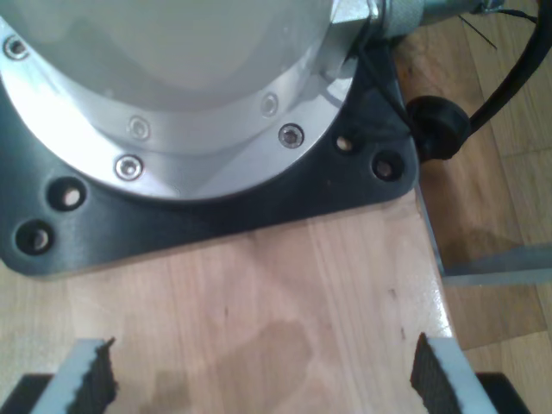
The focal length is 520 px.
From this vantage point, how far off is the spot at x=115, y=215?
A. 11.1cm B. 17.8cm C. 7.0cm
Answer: B.
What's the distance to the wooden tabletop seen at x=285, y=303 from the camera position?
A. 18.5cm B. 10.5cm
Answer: A.
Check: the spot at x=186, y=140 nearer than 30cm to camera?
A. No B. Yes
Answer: B.
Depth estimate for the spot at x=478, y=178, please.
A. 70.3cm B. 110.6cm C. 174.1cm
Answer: B.
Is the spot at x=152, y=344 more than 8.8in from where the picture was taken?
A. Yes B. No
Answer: B.
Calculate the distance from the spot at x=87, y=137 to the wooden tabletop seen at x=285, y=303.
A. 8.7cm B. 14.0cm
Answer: A.
